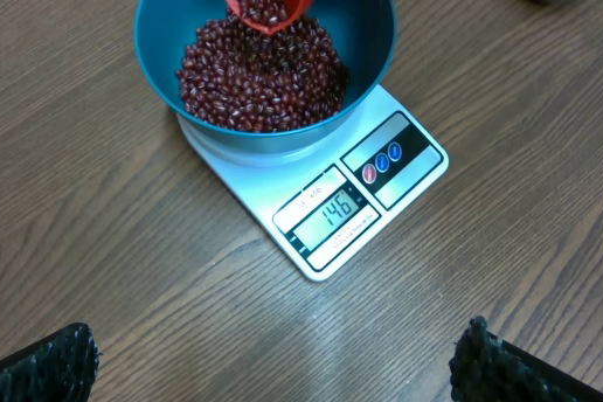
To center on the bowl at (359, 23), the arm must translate right.
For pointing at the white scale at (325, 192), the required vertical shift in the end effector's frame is down.
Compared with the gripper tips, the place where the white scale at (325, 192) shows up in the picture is higher.
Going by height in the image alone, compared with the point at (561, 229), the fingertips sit lower.
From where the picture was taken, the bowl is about 28 centimetres away.
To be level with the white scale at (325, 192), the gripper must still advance 20 centimetres.
